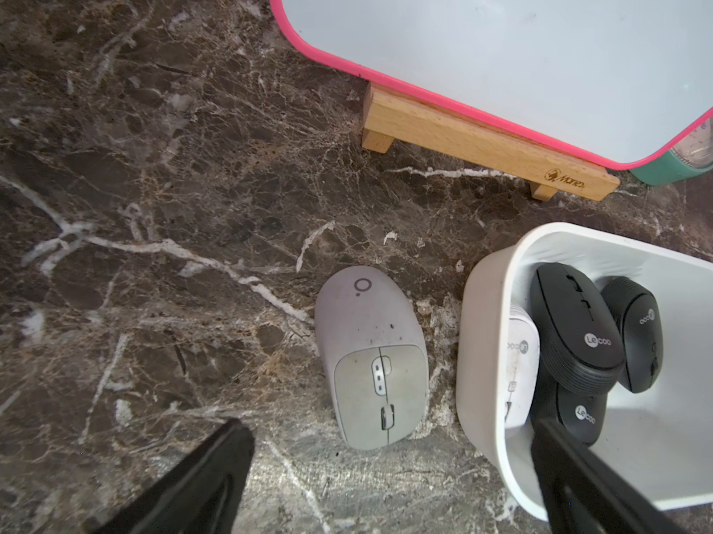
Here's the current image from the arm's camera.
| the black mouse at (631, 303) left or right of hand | right |
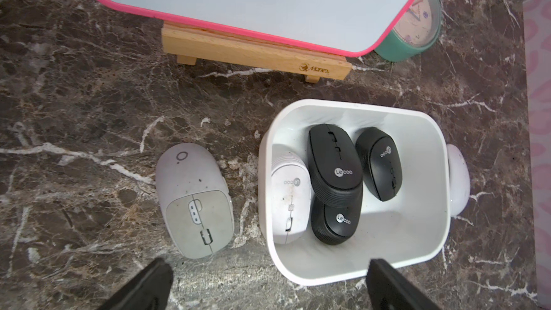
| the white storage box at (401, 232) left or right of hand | right |
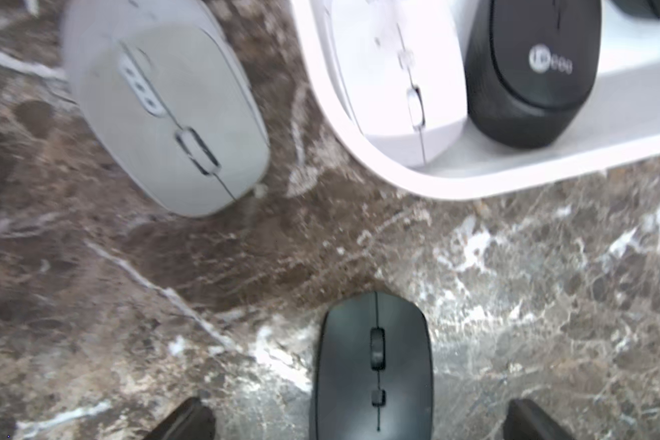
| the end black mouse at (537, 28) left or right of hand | right |
